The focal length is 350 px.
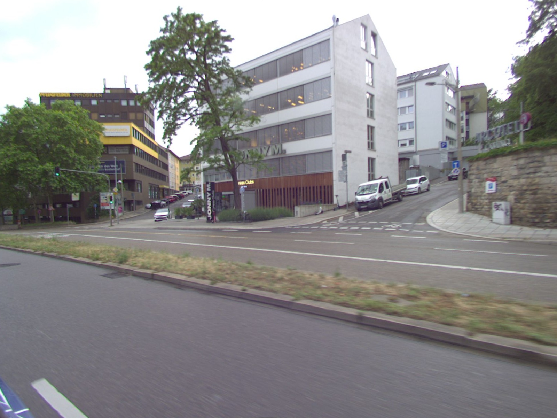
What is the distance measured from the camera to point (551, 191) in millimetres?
15983

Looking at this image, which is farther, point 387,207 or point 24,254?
point 387,207

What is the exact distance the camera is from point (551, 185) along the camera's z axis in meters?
16.0

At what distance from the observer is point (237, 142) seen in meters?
40.0

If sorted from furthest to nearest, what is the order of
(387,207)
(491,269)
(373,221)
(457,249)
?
(387,207) → (373,221) → (457,249) → (491,269)

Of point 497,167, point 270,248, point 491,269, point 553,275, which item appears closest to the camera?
point 553,275

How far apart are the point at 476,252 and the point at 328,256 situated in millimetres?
4466

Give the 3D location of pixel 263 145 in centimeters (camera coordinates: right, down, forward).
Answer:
(-159, -667, 3736)

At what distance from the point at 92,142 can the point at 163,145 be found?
2969 centimetres

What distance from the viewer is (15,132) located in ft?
154

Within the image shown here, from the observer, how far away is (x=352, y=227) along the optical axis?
806 inches

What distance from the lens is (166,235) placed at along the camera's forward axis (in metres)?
21.2

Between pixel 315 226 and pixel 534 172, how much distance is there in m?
11.7

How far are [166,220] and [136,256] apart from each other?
103 ft

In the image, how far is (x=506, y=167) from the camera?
59.2 ft

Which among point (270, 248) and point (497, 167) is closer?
point (270, 248)

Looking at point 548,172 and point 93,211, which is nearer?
point 548,172

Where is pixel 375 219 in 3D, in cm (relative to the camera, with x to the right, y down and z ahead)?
(626, 63, 2253)

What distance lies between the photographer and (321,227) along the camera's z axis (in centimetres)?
2171

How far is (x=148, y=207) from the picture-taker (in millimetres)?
68966

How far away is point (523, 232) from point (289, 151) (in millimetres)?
23009

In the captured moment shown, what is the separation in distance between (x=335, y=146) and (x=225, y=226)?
493 inches

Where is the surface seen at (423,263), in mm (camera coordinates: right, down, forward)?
(3622, 1315, 8810)
